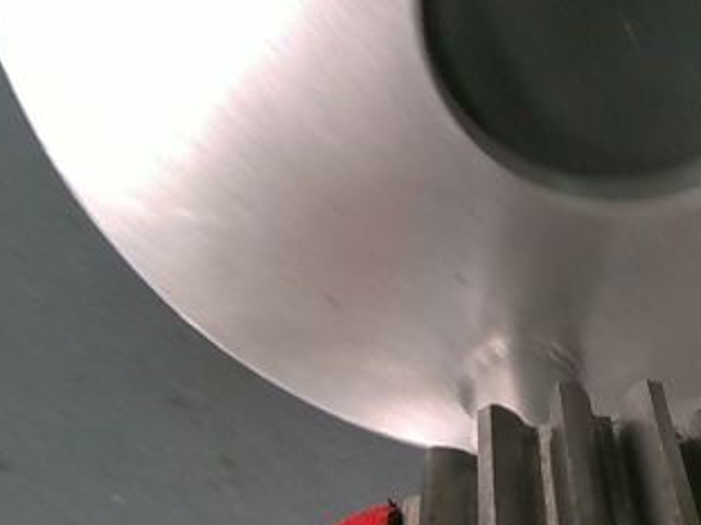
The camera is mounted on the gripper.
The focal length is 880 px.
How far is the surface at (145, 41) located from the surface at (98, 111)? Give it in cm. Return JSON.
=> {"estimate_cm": 1}
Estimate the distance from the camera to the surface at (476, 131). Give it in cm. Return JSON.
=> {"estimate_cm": 10}
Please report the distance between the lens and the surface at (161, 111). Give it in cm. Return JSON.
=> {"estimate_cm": 10}
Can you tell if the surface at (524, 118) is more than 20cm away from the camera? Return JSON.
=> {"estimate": false}
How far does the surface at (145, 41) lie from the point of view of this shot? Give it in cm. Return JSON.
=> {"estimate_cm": 9}
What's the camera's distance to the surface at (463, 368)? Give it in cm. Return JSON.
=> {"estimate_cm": 11}
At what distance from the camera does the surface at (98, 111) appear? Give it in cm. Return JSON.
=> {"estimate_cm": 10}
